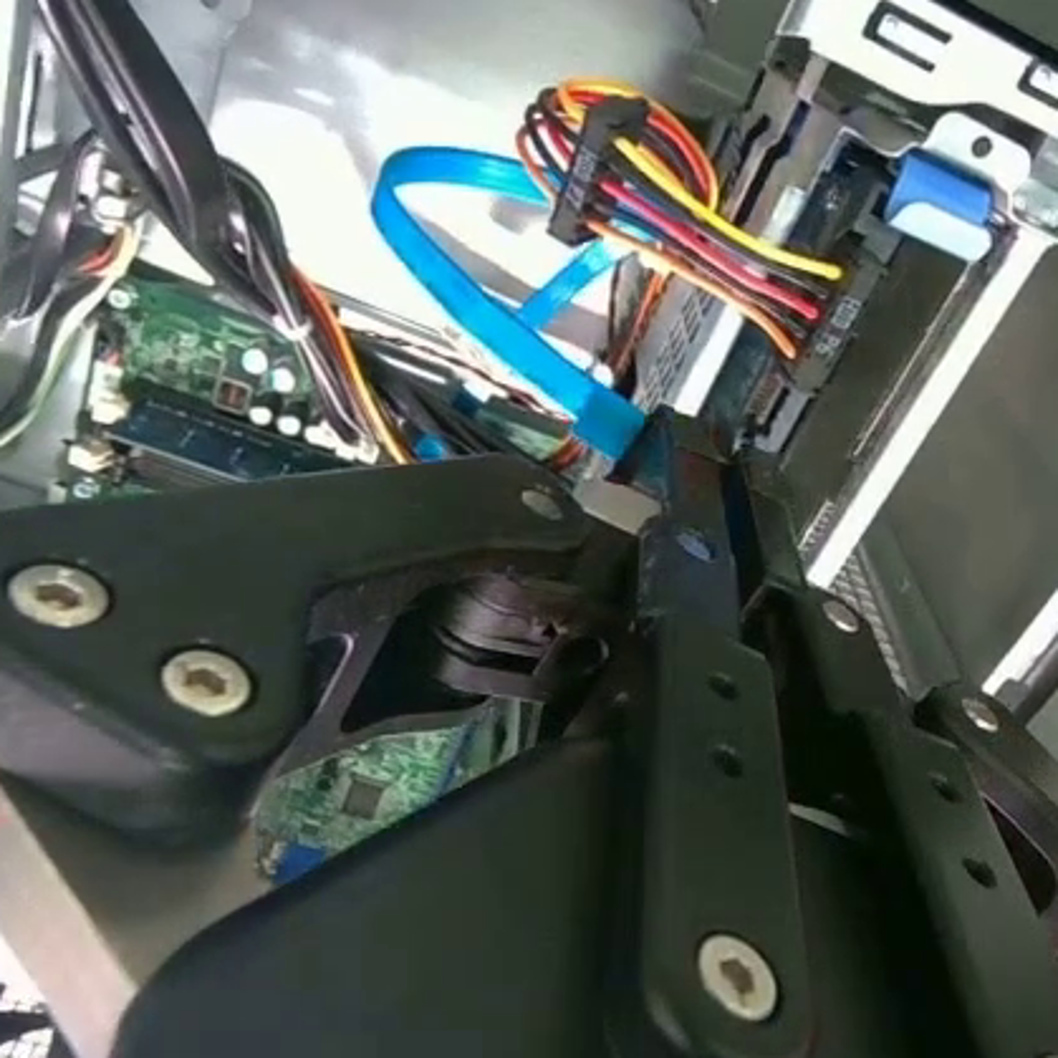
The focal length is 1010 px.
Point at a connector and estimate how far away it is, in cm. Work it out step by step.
Pixel: (612, 122)
Edge pixels: (572, 246), (622, 100)
Size in pixels = √((622 - 572)² + (246 - 100)²) = 154 px
Real size ≈ 2.5 cm
Depth = focal length × real size / size in pixels = 1010 × 2.5 / 154 = 16.4 cm
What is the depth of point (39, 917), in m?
0.06
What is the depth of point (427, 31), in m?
0.28
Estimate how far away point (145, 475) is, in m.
0.33
